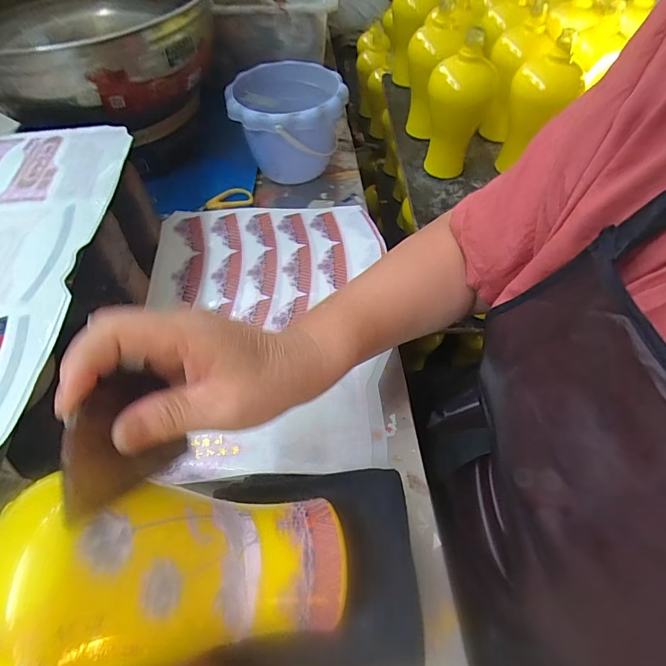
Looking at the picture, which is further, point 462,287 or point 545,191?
point 462,287

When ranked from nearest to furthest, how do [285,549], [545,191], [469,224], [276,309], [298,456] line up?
[285,549] → [545,191] → [469,224] → [298,456] → [276,309]

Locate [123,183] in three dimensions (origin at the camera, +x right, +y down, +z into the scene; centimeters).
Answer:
(-21.3, -15.3, 40.5)

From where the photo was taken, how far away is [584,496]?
0.205m

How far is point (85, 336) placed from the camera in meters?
0.179

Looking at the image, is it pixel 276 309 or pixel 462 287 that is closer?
pixel 462 287

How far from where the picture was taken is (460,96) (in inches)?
23.89

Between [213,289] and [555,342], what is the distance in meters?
0.369

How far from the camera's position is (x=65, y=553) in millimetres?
162

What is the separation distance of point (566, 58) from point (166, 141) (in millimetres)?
583

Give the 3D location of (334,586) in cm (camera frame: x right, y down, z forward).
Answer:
(0.1, 13.6, 21.3)

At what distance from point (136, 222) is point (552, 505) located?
17.65 inches

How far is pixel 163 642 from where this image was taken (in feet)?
0.579

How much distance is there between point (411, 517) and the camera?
32.8 cm

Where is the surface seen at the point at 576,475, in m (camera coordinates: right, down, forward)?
(0.129, 0.076, 0.211)

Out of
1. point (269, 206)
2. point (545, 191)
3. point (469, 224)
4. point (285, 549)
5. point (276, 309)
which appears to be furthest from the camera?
point (269, 206)

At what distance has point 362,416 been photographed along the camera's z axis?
37.8 cm

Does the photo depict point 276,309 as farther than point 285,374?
Yes

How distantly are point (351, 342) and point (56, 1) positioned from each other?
74.1cm

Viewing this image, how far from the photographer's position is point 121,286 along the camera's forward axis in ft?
1.277

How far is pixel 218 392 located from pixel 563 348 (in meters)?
0.188

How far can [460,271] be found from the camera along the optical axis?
330 mm

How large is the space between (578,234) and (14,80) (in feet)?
1.780
